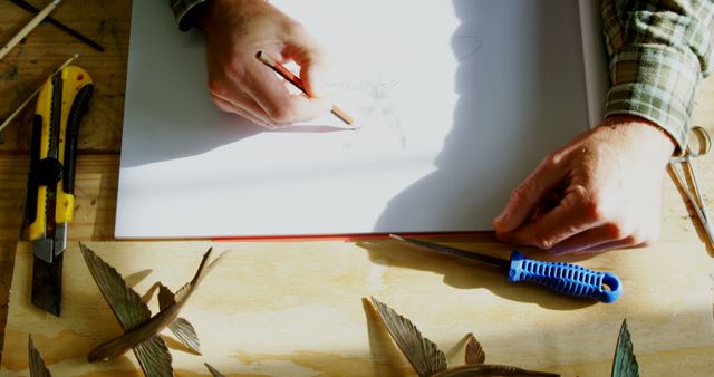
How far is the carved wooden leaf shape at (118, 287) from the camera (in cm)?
58.2
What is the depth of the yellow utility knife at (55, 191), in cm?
63.8
